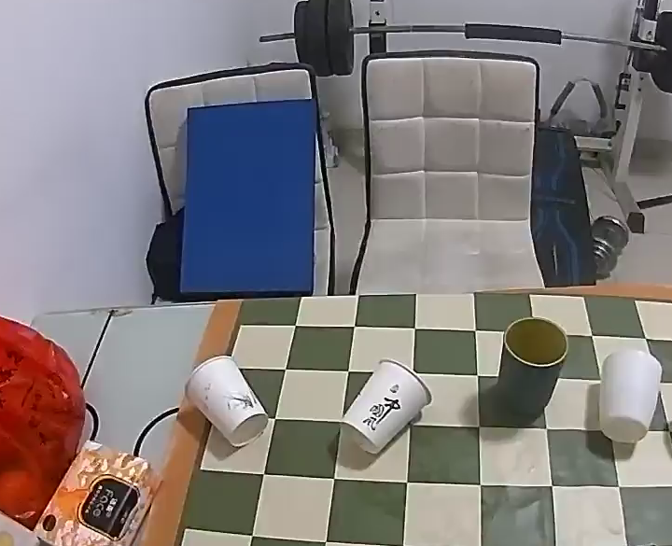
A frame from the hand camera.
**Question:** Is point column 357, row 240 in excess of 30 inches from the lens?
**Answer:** yes

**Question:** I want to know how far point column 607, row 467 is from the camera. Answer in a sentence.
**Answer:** The camera sees point column 607, row 467 at a depth of 55.6 centimeters.

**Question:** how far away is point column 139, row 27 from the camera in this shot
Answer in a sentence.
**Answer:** Point column 139, row 27 is at a depth of 121.8 centimeters.

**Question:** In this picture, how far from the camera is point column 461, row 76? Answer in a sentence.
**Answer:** Point column 461, row 76 appears at a camera distance of 120.8 centimeters.

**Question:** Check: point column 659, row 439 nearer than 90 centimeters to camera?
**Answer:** yes

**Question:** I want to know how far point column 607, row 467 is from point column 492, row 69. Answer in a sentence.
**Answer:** The actual distance between point column 607, row 467 and point column 492, row 69 is close to 92.2 centimeters.

